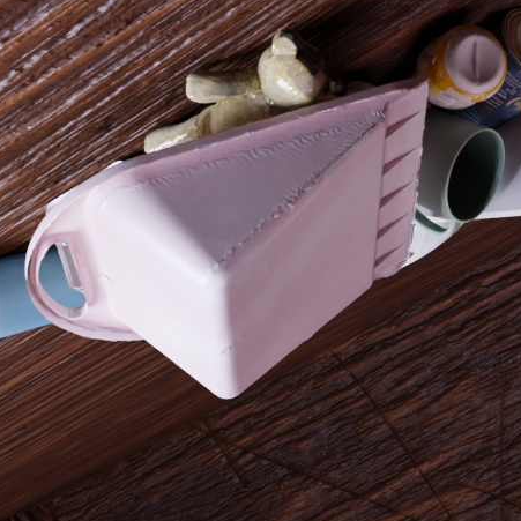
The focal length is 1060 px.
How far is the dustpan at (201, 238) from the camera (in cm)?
76.0
